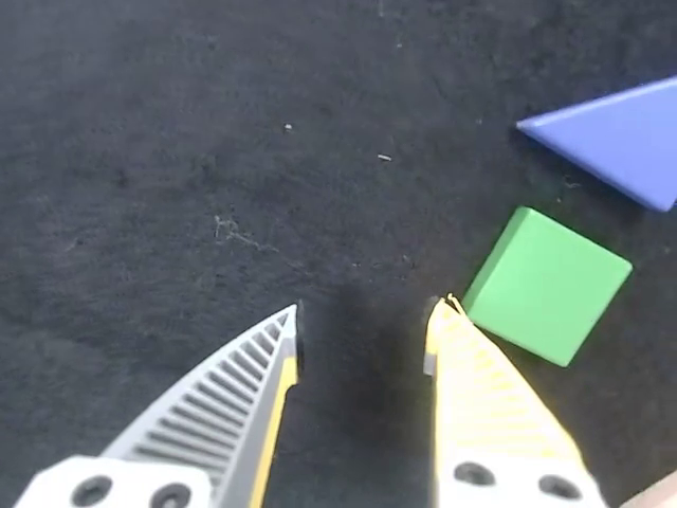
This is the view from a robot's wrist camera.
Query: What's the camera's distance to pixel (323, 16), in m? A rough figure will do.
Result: 0.12 meters.
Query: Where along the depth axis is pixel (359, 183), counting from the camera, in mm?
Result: 135 millimeters.
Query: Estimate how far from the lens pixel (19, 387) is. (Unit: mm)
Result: 148 millimeters.
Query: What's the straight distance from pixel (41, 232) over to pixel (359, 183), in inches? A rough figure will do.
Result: 4 inches.
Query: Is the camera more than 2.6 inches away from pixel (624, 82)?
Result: Yes.
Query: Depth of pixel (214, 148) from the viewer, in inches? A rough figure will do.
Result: 5 inches.
